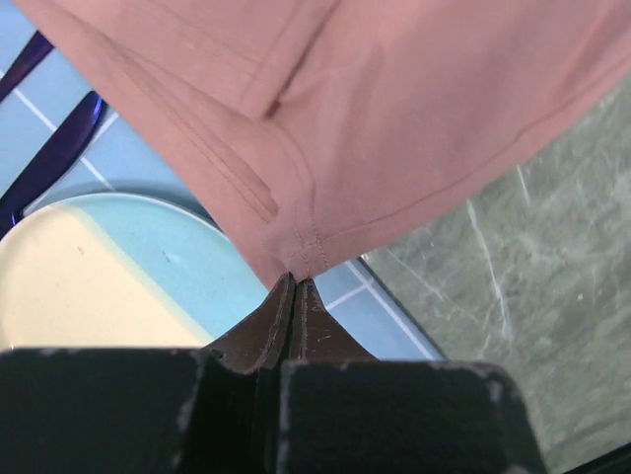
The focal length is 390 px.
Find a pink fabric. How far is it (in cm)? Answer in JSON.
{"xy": [325, 123], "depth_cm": 18.8}
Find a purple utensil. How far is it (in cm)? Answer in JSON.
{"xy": [66, 143], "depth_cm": 21.8}
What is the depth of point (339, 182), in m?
0.19
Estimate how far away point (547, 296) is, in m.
0.23
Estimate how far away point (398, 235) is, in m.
0.20
